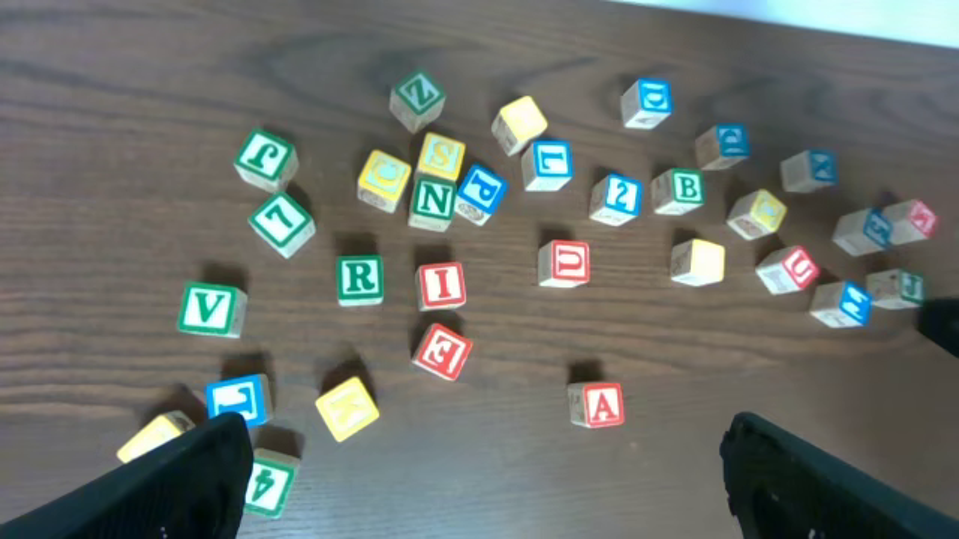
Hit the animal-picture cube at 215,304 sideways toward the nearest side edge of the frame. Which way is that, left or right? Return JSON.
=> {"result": "left"}
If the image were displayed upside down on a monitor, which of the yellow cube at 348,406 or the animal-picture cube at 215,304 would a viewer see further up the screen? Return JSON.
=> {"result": "the yellow cube"}
